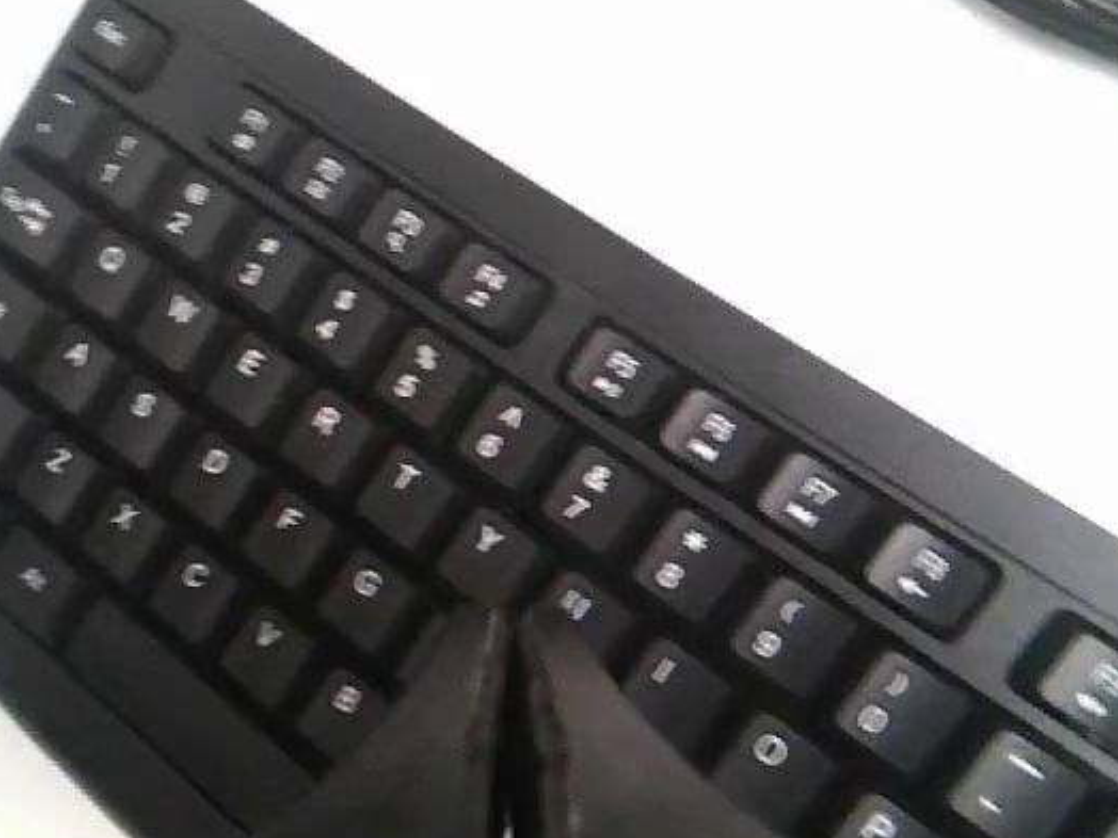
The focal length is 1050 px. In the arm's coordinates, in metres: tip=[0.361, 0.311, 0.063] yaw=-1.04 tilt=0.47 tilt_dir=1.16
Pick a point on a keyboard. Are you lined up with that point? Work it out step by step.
Keyboard: at (254, 378)
Spot straight below the gripper: (597, 653)
Error right in the image ≈ -0.066 m
Error up in the image ≈ 0.046 m
Image right, in the arm's axes = (cos(yaw), sin(yaw)) = (cos(-1.04), sin(-1.04)) = (0.506, -0.862)
Image up, in the arm's axes = (-sin(yaw), cos(yaw)) = (0.862, 0.506)
Move = error right × image right + error up × image up = -0.066 × (0.506, -0.862) + 0.046 × (0.862, 0.506) = (0.006, 0.080) m
New position = tip + move = (0.361, 0.311) + (0.006, 0.080) = (0.367, 0.391) m
Length of the move = √(0.006² + 0.080²) = 0.080 m
Lined up (within 0.02 m)? 0.080 ≥ 0.02, so no
